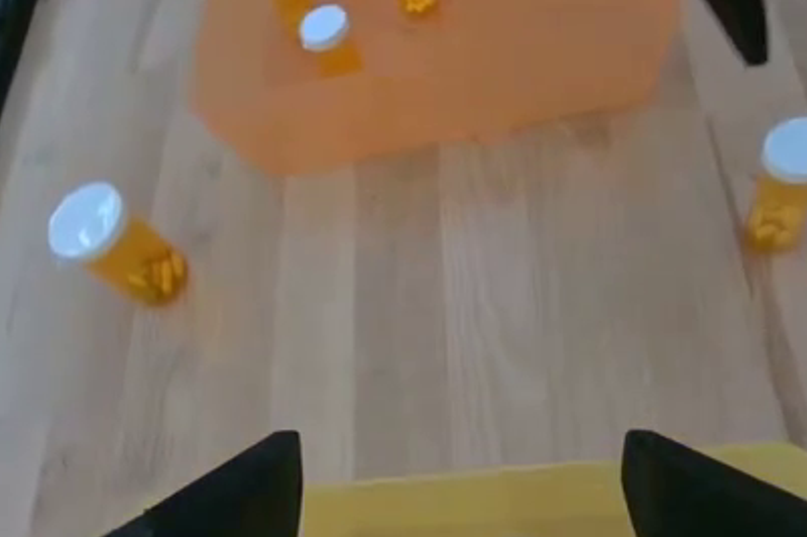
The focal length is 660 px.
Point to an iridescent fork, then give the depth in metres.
I can't answer that: there isn't an iridescent fork in the photo.
